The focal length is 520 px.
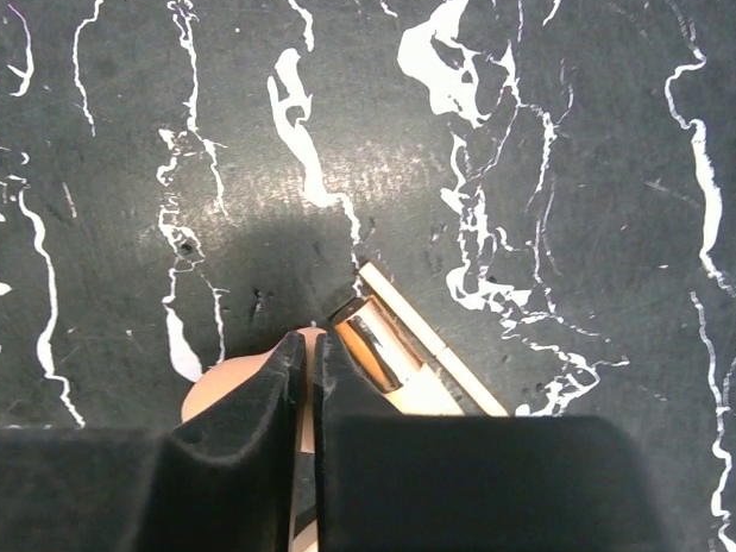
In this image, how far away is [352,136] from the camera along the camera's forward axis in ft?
0.572

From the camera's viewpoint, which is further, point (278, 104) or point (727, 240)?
point (727, 240)

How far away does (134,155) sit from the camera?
16.3 cm

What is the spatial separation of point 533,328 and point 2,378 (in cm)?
18.3

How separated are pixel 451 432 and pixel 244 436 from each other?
0.158 feet

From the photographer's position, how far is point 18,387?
161 mm

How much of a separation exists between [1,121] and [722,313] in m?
0.263

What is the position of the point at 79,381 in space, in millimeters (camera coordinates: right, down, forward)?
(-96, 35, 164)

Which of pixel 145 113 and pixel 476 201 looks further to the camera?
pixel 476 201

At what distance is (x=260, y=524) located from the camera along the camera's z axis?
0.197 feet

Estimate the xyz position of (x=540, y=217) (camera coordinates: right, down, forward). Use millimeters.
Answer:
(61, -21, 188)

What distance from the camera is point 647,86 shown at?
0.628 ft

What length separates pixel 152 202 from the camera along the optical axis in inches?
6.48

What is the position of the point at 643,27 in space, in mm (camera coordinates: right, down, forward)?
(98, -88, 189)

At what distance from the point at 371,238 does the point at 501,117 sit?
0.204ft

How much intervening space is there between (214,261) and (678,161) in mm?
171

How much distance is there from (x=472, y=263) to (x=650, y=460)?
106 millimetres

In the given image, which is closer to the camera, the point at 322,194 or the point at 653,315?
the point at 322,194

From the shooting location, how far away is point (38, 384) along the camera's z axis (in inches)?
6.39

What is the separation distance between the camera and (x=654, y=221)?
19.6 centimetres

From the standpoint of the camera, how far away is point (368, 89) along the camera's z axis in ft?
0.571
